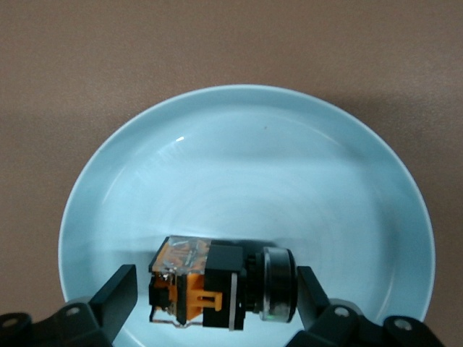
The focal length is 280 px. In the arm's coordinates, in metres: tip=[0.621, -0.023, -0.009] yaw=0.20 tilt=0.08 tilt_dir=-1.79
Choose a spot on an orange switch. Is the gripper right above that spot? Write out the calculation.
Orange switch: pixel (221, 285)
Going straight down, the gripper lands at: (216, 282)
Error right in the image ≈ 0.006 m
Error up in the image ≈ 0.021 m
Image right, in the arm's axes = (cos(yaw), sin(yaw)) = (cos(0.20), sin(0.20)) = (0.980, 0.199)
Image up, in the arm's axes = (-sin(yaw), cos(yaw)) = (-0.199, 0.980)
Move = error right × image right + error up × image up = 0.006 × (0.980, 0.199) + 0.021 × (-0.199, 0.980) = (0.002, 0.022) m
New position = tip + move = (0.621, -0.023) + (0.002, 0.022) = (0.623, -0.001) m
Distance to move = √(0.002² + 0.022²) = 0.022 m
Lined up (within 0.02 m)? 0.022 ≥ 0.02, so no
